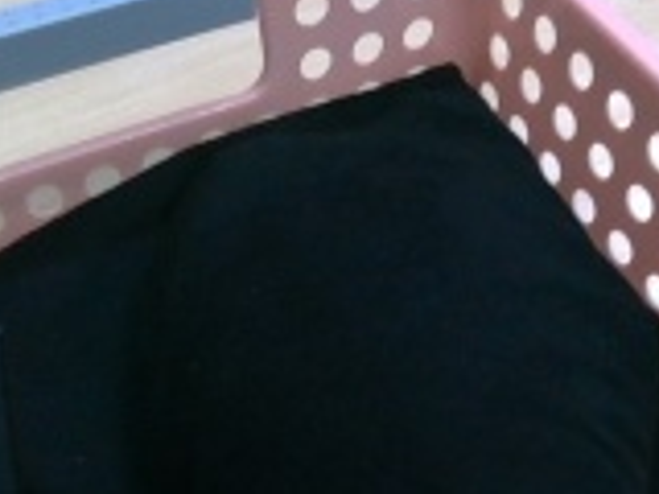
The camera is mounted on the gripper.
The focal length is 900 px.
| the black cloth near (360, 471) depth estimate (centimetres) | 15.4 |
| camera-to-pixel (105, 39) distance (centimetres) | 21.0 |
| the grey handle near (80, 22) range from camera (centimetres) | 20.5 |
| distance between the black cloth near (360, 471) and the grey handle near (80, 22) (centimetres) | 11.9 |
